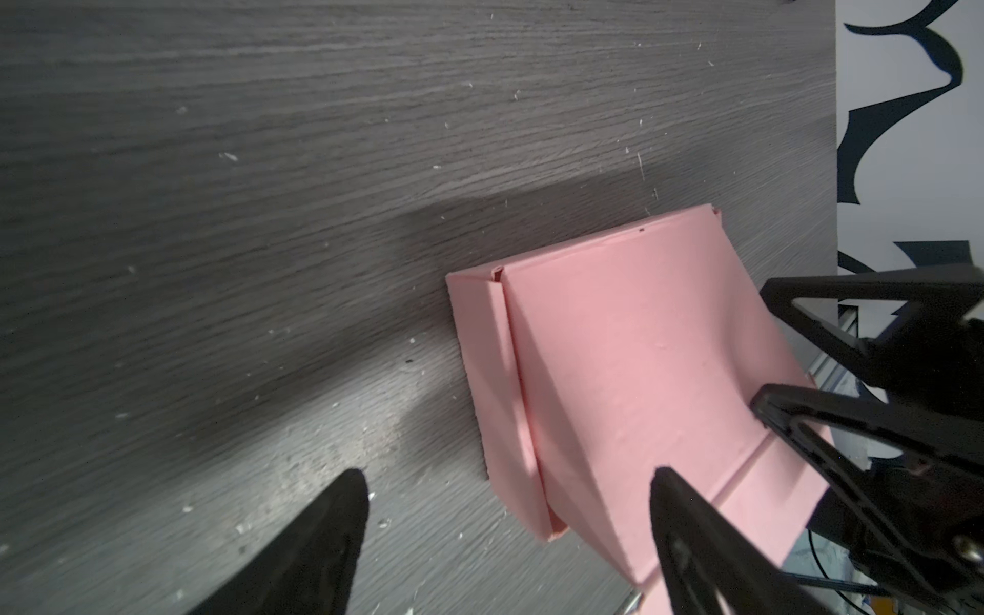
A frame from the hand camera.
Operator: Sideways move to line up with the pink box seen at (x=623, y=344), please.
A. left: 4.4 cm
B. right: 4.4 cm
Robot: B
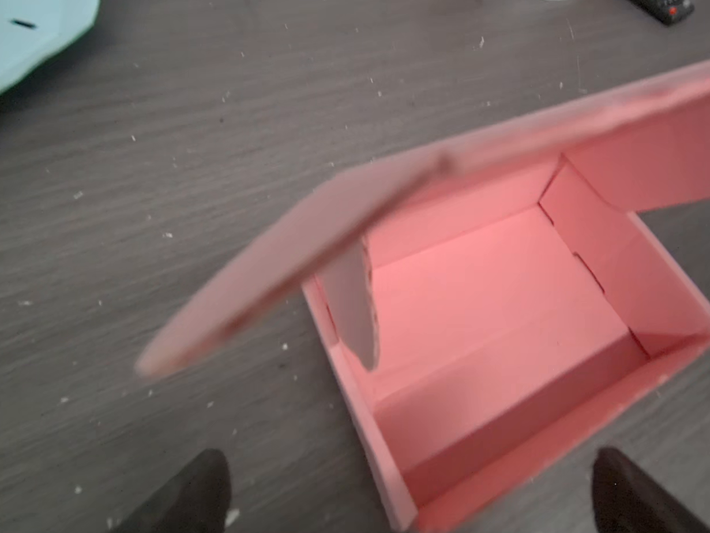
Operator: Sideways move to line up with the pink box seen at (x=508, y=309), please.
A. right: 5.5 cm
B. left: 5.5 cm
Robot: A
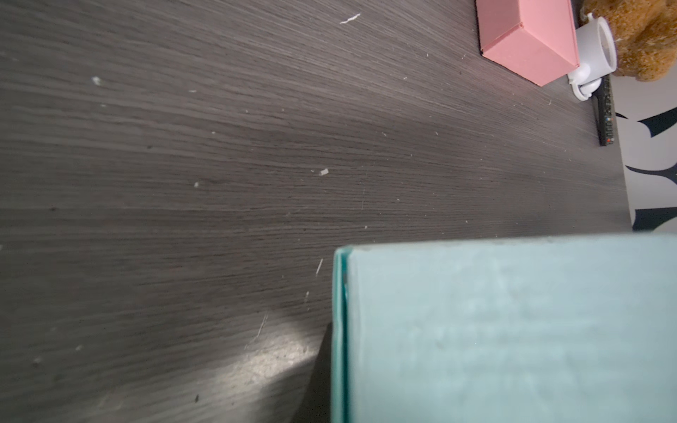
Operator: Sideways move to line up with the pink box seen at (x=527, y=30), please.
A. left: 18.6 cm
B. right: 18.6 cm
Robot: B
